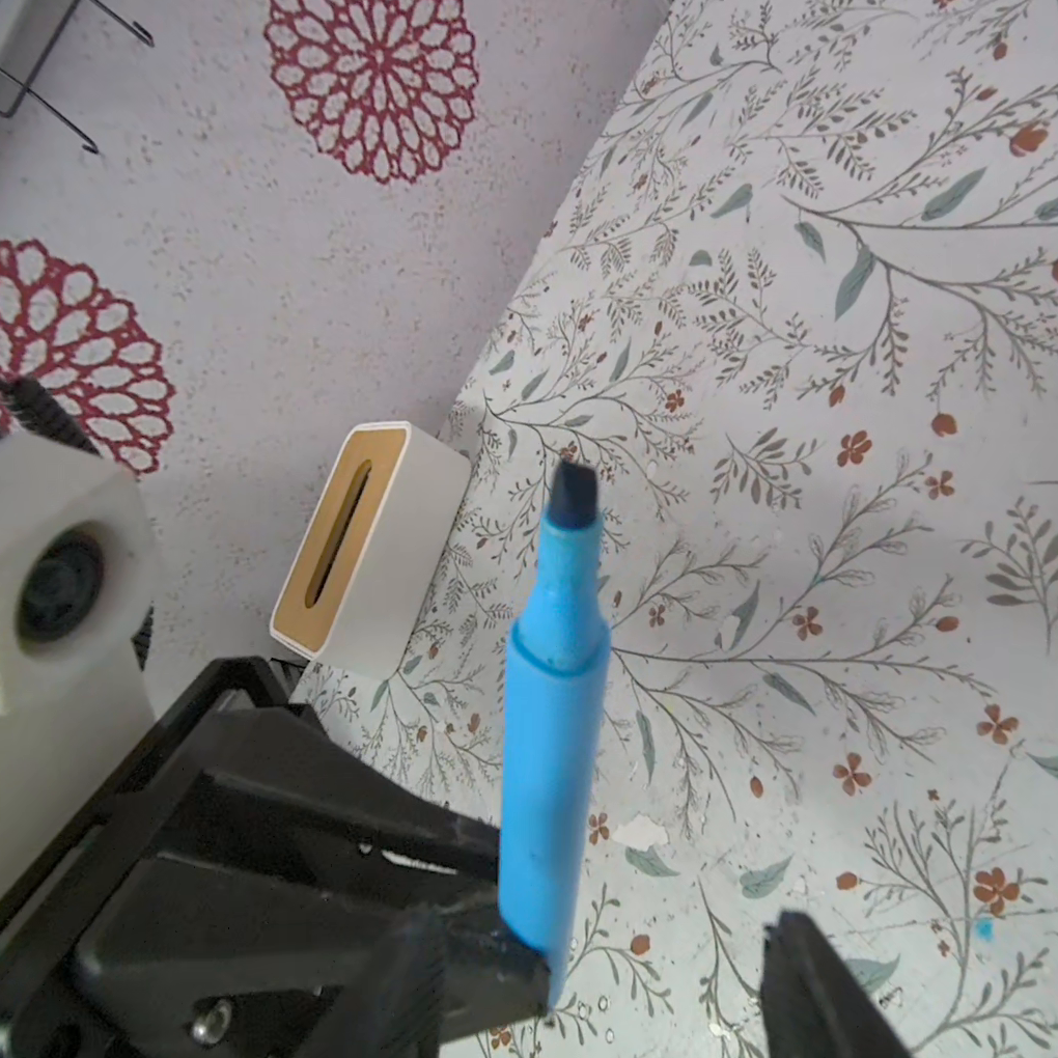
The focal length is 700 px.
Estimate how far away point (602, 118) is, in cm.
68.1
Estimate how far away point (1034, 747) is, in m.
0.23
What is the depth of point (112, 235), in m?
0.52
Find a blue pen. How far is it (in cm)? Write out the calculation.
Pixel: (559, 642)
Edge pixels: (505, 726), (598, 738)
Span in pixels = √((598 - 505)² + (738 - 726)²) = 94 px
True span ≈ 1.3 cm
Distance from the camera = focal length × true span / span in pixels = 700 × 1.3 / 94 = 9.7 cm
